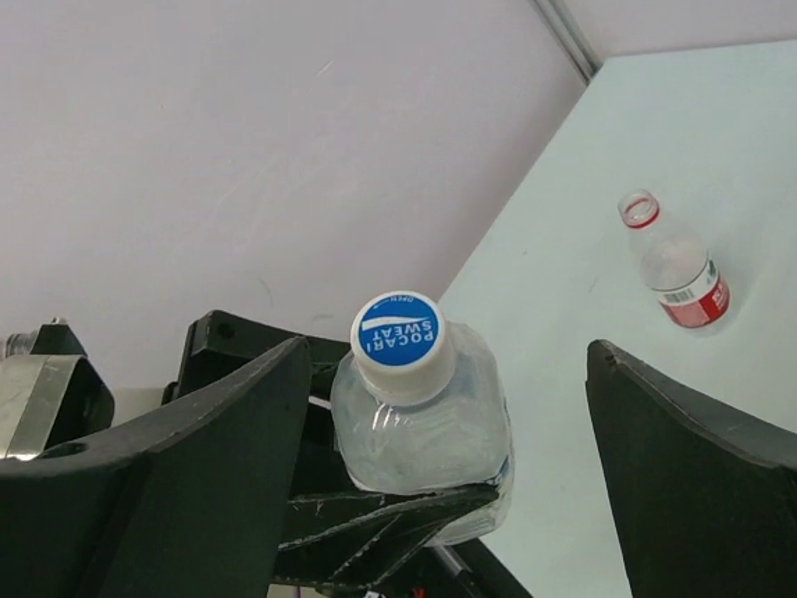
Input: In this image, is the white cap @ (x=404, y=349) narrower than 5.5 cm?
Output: yes
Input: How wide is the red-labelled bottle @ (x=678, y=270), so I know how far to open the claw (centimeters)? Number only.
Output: 5.9
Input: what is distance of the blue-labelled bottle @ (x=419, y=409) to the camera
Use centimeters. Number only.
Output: 18.1
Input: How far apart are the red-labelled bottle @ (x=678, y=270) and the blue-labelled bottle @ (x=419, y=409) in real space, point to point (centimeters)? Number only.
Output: 36.2
